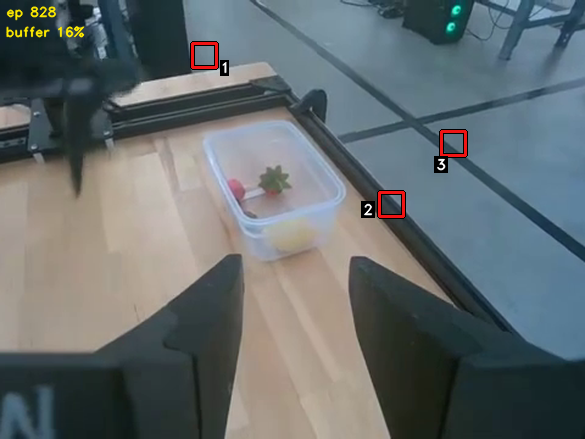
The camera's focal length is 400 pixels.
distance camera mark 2 0.52 m
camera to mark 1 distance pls 3.03 m
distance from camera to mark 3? 2.25 m
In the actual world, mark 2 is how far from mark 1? 2.93 m
